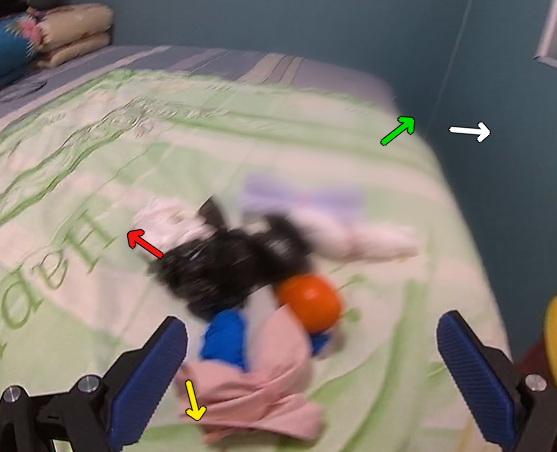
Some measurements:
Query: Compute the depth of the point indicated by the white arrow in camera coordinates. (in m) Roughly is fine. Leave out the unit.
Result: 0.94
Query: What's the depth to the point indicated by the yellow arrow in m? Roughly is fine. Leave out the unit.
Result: 0.14
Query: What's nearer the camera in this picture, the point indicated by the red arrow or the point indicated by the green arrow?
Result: point indicated by the red arrow
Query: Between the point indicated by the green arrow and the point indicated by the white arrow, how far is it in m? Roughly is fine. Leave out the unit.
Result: 0.72
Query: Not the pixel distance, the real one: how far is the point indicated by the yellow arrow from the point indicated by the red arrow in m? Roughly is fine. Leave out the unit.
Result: 0.23
